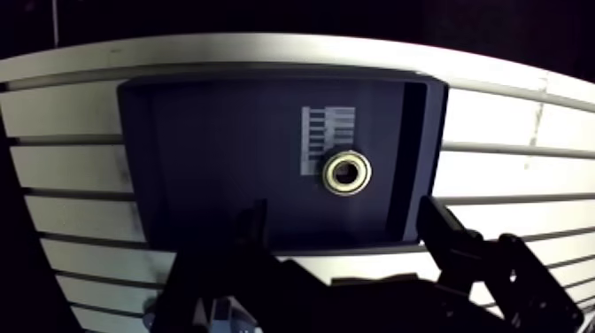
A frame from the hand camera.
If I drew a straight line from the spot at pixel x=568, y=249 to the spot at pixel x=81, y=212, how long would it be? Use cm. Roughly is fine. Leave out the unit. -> 54
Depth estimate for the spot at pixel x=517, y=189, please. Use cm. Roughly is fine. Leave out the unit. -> 26
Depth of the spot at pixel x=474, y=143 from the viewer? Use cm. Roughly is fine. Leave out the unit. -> 25
